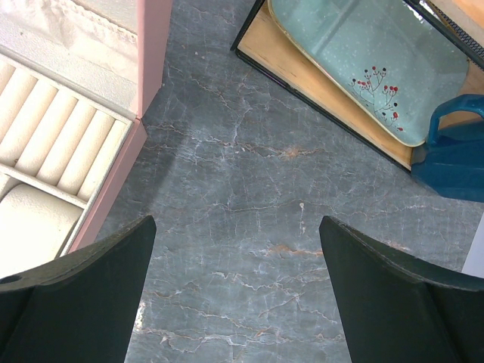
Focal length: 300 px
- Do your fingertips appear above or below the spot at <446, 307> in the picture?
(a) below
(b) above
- (b) above
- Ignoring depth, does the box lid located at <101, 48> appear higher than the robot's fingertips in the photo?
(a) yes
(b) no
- (a) yes
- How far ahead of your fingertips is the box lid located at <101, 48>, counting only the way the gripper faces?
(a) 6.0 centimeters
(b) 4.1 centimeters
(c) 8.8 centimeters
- (c) 8.8 centimeters
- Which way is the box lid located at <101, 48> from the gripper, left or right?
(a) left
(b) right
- (a) left
